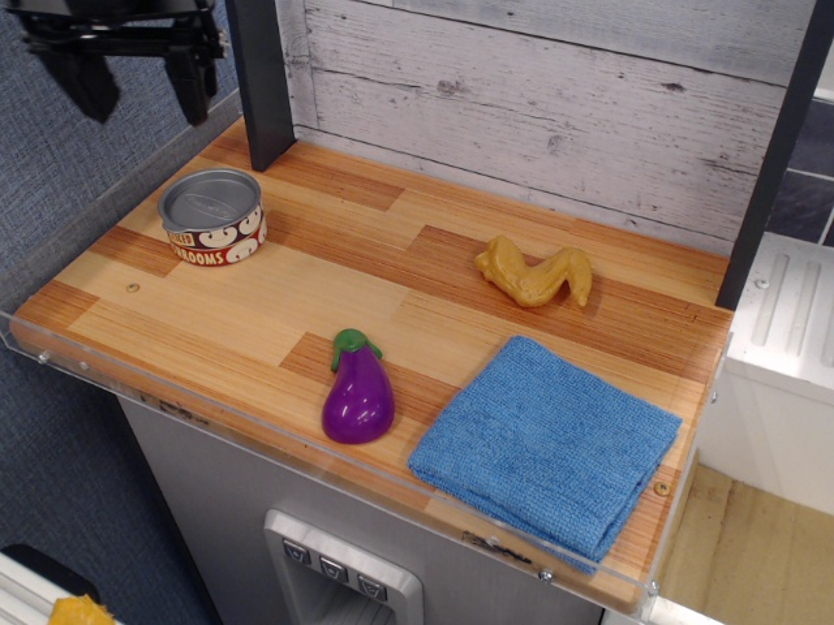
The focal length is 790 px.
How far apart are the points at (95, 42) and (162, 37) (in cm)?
3.3
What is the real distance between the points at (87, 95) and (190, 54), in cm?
7.0
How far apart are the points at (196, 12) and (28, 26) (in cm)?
9.1
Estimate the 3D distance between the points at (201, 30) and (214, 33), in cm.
0.6
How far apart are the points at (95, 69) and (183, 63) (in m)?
0.07
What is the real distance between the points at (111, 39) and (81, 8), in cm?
2.4
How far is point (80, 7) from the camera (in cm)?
35.8
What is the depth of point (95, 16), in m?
0.36
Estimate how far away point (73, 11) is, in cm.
36.0
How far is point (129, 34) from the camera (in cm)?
38.2
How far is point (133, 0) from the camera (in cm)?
36.5
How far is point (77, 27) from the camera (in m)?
0.39
